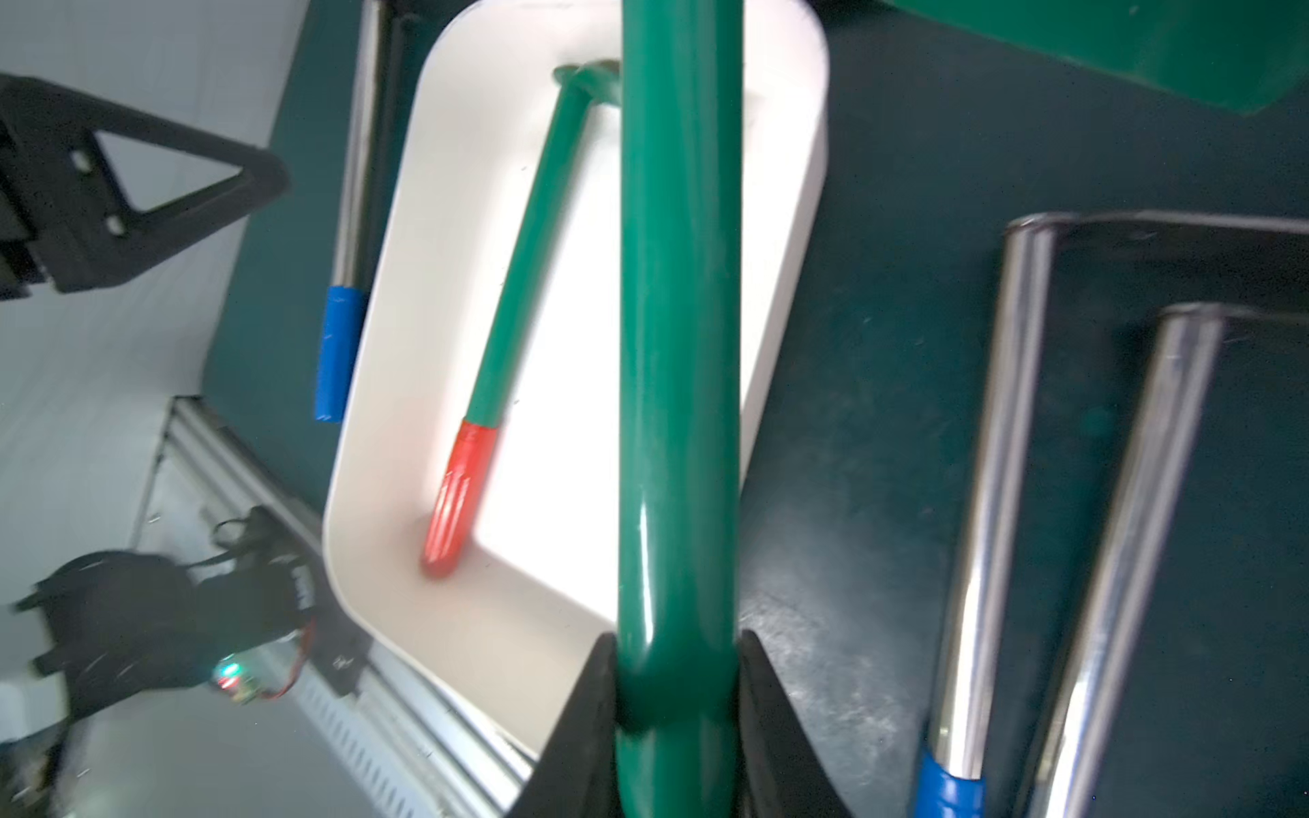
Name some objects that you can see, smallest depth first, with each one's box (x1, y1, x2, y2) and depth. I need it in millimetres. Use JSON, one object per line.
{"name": "white plastic tray", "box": [324, 0, 828, 751], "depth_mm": 303}
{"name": "green red-handled tool", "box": [421, 60, 620, 577], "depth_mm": 326}
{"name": "metal rod blue handle", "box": [314, 286, 365, 423], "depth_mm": 391}

